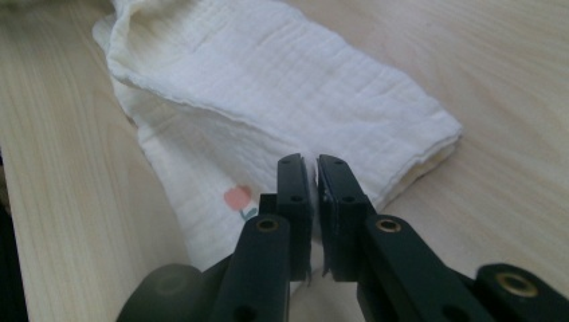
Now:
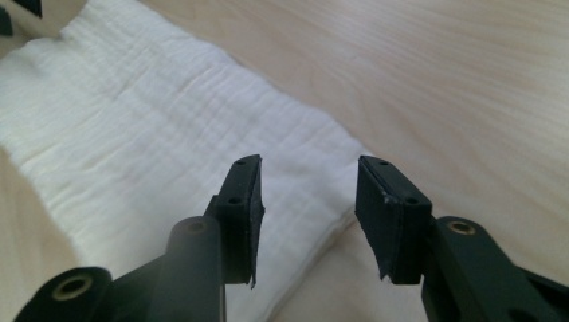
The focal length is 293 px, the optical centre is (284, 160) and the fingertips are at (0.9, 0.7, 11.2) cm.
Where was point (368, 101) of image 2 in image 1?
[443, 66]
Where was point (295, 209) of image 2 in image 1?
[374, 146]
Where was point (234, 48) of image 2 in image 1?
[309, 10]
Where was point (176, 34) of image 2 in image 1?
out of view
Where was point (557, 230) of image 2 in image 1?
out of view
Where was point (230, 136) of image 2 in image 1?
[306, 86]
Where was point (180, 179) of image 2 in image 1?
[257, 121]
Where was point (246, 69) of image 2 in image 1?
[323, 26]
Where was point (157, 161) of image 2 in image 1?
[235, 106]
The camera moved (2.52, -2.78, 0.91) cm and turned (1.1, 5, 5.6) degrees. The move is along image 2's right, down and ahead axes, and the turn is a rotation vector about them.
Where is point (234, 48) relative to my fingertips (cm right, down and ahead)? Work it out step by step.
Same point in image 1: (309, 10)
Lens distortion: small
With the camera's turn undone = (309, 10) rotated by (-1.1, -5, -5.6) degrees = (269, 17)
Shift in x = 269 - 234 = 35 px
Pixels from centre = 269 - 284 = -15 px
Depth = (focal length × move right - pixels from centre × move ahead) / shift = (293 × 2.52 - (-15) × 0.91) / 35 = (738.36 - (-13.65)) / 35 = 752.01 / 35 = 21.5 cm
Right of the camera = (x - centre x) × depth / focal length = (234 - 284) × 21.5 / 293 = -3.7 cm
Down from the camera = (y - centre y) × depth / focal length = (48 - 160) × 21.5 / 293 = -8.2 cm
From the fingertips = (right, down, depth) - fingertips = (-3.7, -8.2, 21.5) - (0.9, 0.7, 11.2) = (-4.6, -8.9, 10.3) cm
Is that point where the fingertips would close? no
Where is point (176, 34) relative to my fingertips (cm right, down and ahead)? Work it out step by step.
Same point in image 1: out of view, so can't triangulate
Estimated depth ≈ 23.1 cm
Right of the camera ≈ -8.6 cm
Down from the camera ≈ -10.1 cm
From the fingertips = (right, down, depth) - fingertips = (-8.6, -10.1, 23.1) - (0.9, 0.7, 11.2) = (-9.5, -10.8, 11.9) cm
Is that point where the fingertips would close? no
